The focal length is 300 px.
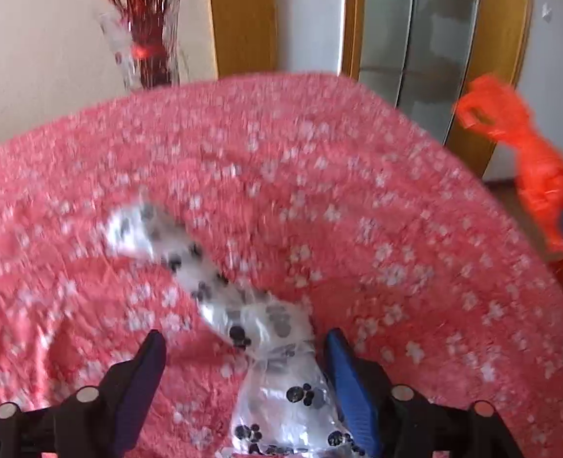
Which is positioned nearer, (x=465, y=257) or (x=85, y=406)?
(x=85, y=406)

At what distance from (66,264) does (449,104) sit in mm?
1822

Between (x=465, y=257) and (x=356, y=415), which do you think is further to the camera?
(x=465, y=257)

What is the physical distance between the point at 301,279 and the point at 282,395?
6.6cm

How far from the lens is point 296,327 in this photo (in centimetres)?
11.2

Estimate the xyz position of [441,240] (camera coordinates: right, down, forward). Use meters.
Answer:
(0.104, 0.005, 0.174)

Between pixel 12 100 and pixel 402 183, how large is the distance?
3.006ft

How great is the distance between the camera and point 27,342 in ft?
0.352

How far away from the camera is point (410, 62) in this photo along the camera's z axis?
1.166 meters

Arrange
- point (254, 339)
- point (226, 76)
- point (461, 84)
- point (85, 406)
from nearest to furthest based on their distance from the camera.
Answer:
point (85, 406) < point (254, 339) < point (226, 76) < point (461, 84)

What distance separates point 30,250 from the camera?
0.152 meters

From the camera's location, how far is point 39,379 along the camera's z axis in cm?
9.6

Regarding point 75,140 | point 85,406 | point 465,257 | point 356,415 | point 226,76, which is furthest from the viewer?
point 226,76

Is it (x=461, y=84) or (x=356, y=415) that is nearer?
(x=356, y=415)

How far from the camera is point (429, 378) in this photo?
0.371ft

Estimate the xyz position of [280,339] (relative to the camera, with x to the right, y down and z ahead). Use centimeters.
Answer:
(0.0, 4.2, 10.8)

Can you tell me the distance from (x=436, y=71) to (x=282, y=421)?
1.649 meters

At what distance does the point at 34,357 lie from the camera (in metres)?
0.103

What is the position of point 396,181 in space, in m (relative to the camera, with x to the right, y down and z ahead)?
(0.087, -0.037, 0.215)

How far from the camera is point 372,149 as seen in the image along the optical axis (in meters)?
0.245

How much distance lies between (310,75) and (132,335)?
406mm

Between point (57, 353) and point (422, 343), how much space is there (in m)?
0.179

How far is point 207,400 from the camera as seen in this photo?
0.340ft
